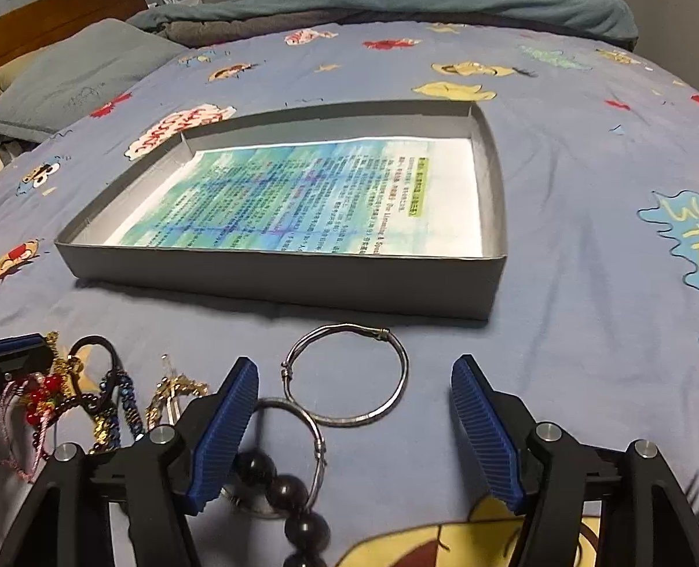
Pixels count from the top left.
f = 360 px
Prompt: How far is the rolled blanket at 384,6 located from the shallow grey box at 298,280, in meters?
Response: Approx. 1.111 meters

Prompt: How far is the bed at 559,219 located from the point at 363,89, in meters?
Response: Approx. 0.313 meters

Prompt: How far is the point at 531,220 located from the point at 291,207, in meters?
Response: Approx. 0.153 meters

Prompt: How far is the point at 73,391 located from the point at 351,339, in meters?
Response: Approx. 0.168 meters

